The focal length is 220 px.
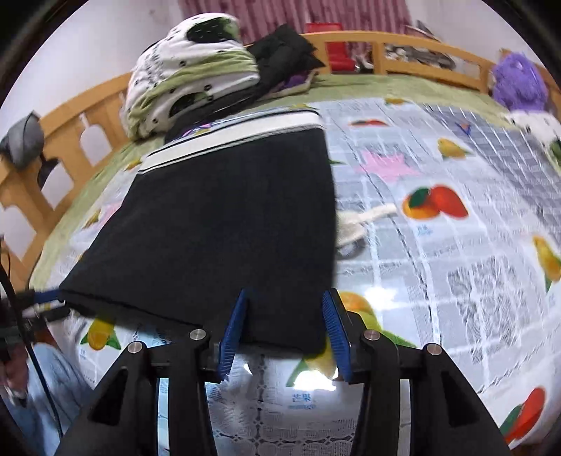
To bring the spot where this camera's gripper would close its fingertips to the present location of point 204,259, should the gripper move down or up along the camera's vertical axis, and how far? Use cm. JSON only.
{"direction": "up", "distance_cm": 2.1}

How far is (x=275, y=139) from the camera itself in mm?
207

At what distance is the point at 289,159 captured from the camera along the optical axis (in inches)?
7.41

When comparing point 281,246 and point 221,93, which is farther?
point 221,93

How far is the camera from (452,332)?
0.342ft

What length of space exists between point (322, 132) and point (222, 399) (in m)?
0.245

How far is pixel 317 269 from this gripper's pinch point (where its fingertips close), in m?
0.028

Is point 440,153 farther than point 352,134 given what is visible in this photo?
No

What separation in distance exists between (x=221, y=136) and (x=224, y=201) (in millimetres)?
116

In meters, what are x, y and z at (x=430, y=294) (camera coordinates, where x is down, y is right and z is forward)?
(0.040, 0.106, 0.127)

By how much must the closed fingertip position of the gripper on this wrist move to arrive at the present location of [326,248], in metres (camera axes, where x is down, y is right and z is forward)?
(-0.031, 0.027, 0.014)

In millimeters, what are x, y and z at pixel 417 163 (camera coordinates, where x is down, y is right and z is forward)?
(-101, 178, 237)

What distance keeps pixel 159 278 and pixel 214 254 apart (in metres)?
0.053

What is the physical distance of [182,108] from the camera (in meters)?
0.584

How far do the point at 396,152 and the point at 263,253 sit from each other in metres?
0.253

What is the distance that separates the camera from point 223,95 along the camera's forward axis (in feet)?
1.880

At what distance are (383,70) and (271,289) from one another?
1.149 meters

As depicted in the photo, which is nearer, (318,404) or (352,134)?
(318,404)

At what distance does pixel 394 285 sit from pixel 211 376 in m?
0.133

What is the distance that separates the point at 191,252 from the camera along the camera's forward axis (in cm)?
16.4

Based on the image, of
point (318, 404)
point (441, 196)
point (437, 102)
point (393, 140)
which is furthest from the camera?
point (437, 102)

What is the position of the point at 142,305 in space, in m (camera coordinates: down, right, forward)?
(0.052, -0.112, 0.138)

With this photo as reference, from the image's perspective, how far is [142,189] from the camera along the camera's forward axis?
26.3 centimetres

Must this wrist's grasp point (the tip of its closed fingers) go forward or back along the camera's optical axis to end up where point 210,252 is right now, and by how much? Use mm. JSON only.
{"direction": "forward", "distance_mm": 30}

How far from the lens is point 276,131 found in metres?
0.215

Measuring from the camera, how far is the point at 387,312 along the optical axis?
13.0 centimetres

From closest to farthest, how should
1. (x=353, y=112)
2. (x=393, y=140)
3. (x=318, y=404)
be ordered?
1. (x=318, y=404)
2. (x=393, y=140)
3. (x=353, y=112)
